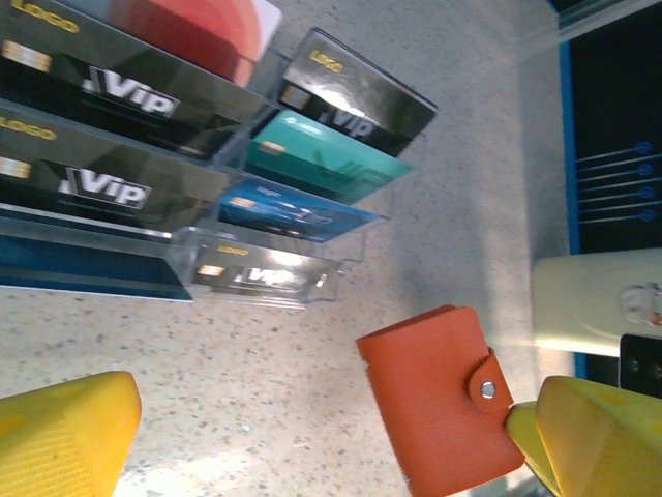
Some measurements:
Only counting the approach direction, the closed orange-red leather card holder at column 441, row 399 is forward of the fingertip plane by 10.5 cm.
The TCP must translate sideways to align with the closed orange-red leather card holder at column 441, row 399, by 6.2 cm to the right.
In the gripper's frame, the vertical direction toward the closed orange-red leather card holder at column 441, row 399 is down.
